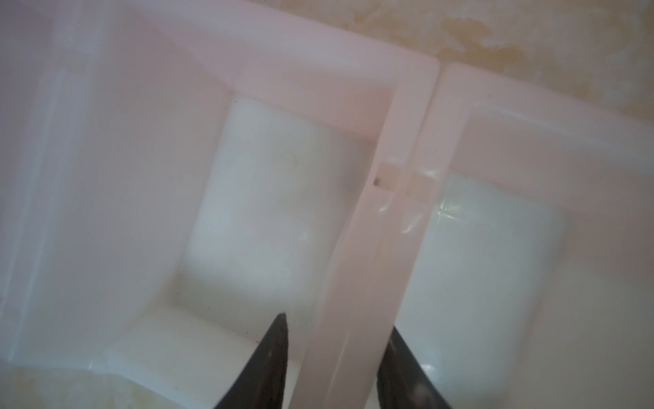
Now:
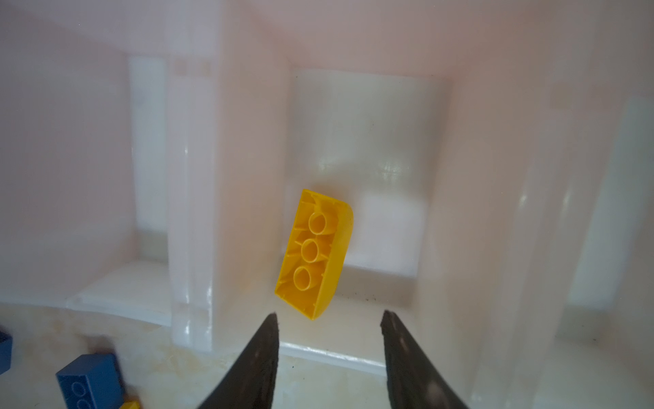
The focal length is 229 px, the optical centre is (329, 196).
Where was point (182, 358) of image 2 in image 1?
out of view
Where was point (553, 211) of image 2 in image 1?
out of view
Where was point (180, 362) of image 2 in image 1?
out of view
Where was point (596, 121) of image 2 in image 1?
out of view
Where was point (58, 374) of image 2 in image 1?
out of view
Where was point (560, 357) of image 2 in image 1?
out of view
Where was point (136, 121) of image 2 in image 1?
out of view
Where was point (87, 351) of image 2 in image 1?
out of view
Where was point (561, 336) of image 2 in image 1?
out of view
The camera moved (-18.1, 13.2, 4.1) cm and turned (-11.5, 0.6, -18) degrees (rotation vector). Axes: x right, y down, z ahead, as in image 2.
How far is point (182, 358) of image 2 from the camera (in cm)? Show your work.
Same point in image 1: out of view, so can't triangulate
Depth ≈ 20.2 cm
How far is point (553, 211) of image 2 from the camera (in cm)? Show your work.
Same point in image 1: out of view, so can't triangulate
Depth ≈ 7.0 cm
